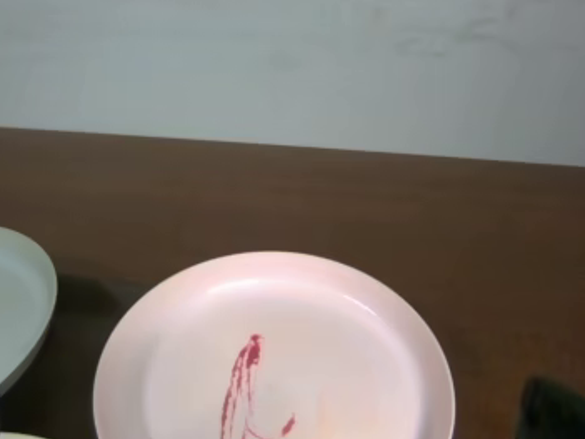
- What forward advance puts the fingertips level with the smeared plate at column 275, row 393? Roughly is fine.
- about 17 centimetres
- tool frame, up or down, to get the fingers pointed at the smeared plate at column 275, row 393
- down
